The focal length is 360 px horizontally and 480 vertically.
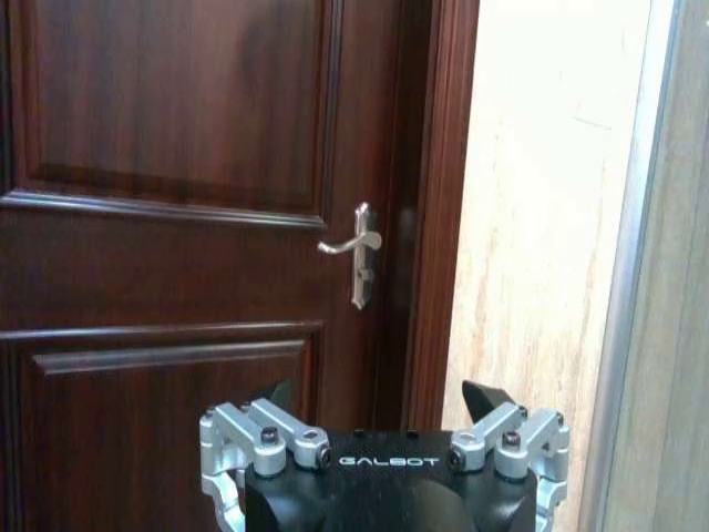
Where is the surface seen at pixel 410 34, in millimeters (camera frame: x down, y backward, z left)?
(-310, -631, -91)

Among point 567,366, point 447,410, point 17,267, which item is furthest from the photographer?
point 567,366

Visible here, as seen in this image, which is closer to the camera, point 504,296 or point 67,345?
point 67,345

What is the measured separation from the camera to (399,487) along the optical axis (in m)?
0.116

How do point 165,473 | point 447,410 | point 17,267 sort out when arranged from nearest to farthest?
1. point 17,267
2. point 165,473
3. point 447,410

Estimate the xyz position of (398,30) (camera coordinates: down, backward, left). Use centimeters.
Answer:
(-32.3, -64.7, -7.2)

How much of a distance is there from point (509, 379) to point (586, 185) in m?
0.352

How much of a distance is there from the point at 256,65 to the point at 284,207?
171mm

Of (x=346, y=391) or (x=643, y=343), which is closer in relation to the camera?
(x=346, y=391)

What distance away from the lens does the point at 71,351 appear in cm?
51.5

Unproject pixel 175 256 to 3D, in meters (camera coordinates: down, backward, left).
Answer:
(-0.017, -0.555, 0.280)

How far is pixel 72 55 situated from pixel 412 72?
494 millimetres

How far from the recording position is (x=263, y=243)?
0.606m

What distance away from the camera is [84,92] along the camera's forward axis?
0.483m

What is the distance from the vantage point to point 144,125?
0.515 metres

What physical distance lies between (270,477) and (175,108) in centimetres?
52.3

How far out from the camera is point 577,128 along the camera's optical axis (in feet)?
2.413

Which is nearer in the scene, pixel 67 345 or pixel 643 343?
pixel 67 345

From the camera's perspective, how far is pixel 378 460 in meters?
0.128

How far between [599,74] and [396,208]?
0.490 metres

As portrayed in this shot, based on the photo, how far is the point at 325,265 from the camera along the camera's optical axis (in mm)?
655

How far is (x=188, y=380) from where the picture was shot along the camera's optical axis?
1.926 feet

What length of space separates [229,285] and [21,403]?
0.972 ft
